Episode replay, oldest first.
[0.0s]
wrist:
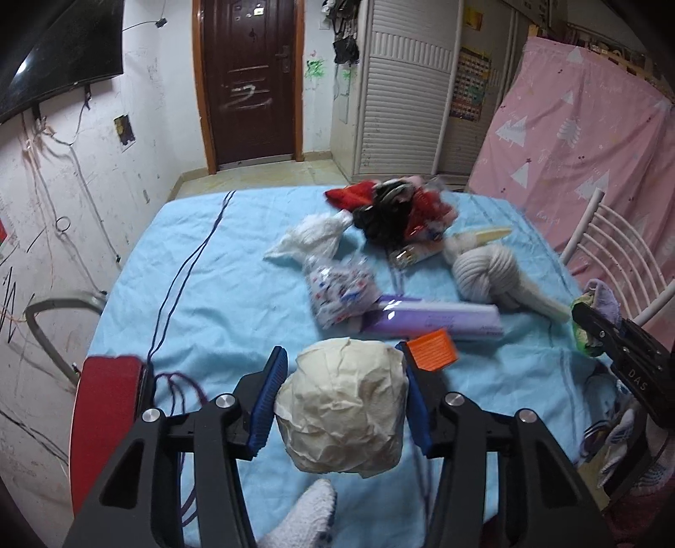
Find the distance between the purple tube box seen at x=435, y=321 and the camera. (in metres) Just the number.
0.181
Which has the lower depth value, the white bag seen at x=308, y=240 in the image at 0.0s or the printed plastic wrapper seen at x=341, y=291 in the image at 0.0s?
printed plastic wrapper
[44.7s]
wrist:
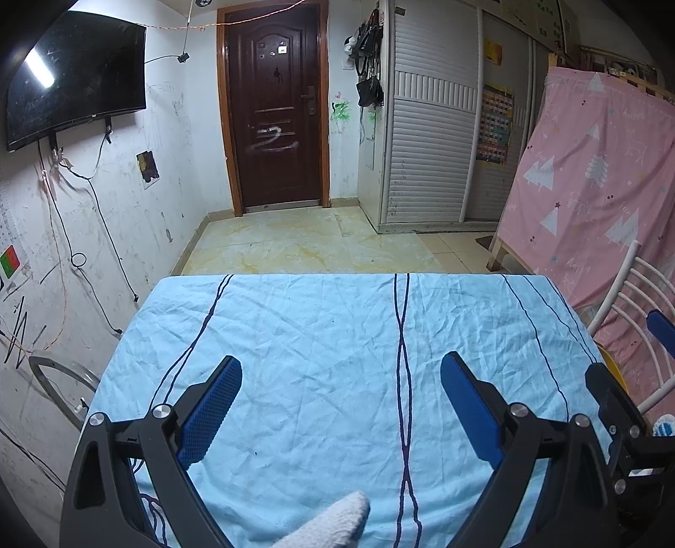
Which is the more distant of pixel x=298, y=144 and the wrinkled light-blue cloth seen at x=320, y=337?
pixel x=298, y=144
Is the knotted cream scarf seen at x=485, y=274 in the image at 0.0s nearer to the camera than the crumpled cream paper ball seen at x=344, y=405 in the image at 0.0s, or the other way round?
crumpled cream paper ball
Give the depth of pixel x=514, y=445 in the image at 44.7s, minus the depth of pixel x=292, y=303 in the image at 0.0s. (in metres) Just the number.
-0.160
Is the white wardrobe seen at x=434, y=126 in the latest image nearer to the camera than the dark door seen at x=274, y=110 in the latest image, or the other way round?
white wardrobe
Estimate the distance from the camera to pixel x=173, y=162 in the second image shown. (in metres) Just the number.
1.430
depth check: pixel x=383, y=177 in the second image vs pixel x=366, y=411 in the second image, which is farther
pixel x=383, y=177 in the second image
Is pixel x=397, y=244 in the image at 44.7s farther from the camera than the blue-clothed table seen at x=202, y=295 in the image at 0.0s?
yes
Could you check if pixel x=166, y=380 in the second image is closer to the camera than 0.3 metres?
yes
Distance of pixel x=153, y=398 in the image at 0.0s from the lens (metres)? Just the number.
0.140
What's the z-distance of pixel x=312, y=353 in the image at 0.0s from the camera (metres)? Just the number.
0.090
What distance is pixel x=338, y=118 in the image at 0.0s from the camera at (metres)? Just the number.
1.820
